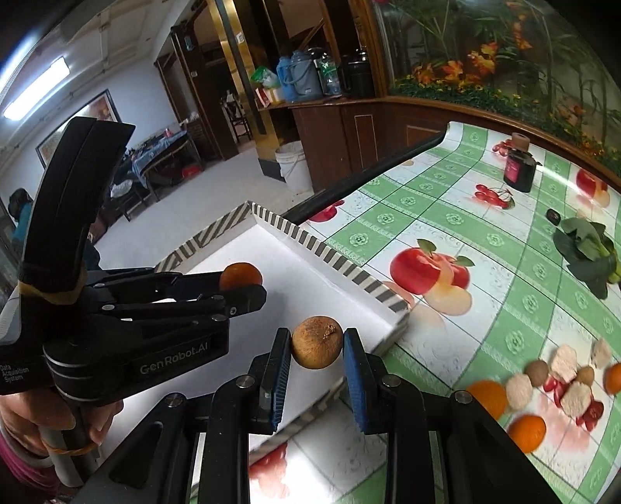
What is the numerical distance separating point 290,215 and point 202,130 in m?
3.732

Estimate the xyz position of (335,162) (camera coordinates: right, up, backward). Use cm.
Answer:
(15.0, 73.9, -142.8)

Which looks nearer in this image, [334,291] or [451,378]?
[451,378]

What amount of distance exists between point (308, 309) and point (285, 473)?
0.451ft

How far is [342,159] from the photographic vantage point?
4.501 ft

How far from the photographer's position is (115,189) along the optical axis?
2.418 m

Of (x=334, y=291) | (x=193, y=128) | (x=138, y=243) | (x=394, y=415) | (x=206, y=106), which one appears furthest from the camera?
(x=193, y=128)

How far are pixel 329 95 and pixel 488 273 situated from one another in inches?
59.86

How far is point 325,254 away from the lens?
208 mm

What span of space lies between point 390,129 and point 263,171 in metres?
1.531

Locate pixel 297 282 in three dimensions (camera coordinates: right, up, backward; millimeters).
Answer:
(-14, -7, -228)

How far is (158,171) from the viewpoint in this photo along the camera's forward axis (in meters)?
2.809

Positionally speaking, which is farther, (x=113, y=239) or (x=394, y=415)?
(x=113, y=239)

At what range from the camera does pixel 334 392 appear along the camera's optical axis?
0.128 m

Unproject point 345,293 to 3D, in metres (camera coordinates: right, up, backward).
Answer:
(0.029, -0.015, -0.208)

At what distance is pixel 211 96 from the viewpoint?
2533mm

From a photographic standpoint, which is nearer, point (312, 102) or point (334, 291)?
point (334, 291)

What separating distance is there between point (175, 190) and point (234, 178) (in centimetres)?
120.2

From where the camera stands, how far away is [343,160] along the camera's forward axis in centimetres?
137.1

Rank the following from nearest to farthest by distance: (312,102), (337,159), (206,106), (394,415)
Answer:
(394,415)
(312,102)
(337,159)
(206,106)

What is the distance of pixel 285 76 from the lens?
3.624ft

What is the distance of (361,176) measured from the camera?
342mm

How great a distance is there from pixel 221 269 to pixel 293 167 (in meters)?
1.691
